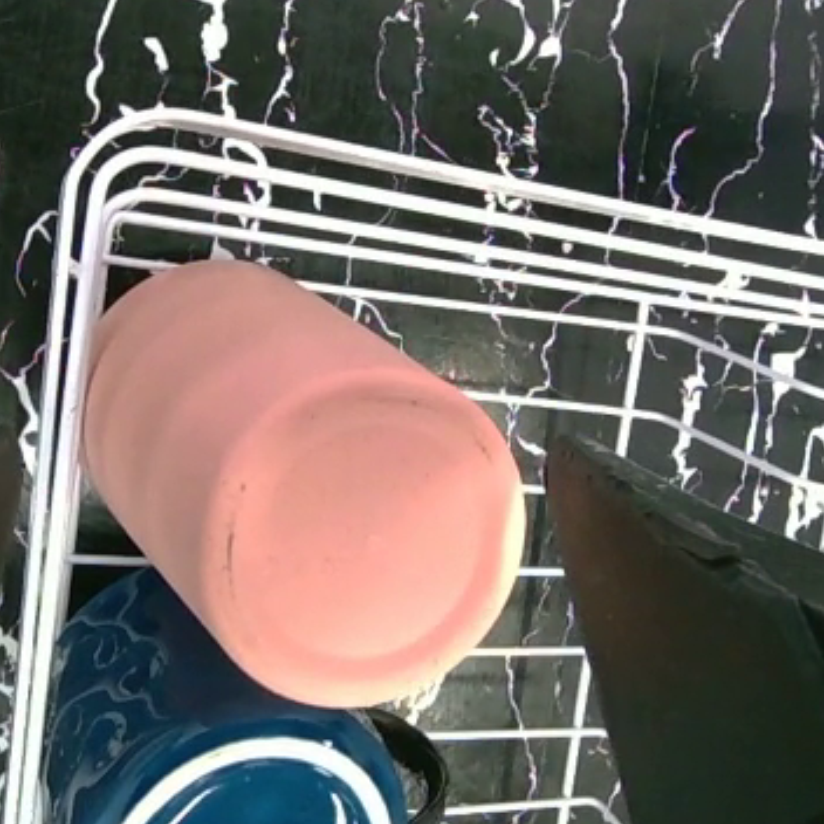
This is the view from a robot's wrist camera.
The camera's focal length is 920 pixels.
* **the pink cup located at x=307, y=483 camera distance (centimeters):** 15
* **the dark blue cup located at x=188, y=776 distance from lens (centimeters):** 20
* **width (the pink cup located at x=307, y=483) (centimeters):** 6
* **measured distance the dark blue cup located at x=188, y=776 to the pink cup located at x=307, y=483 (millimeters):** 88
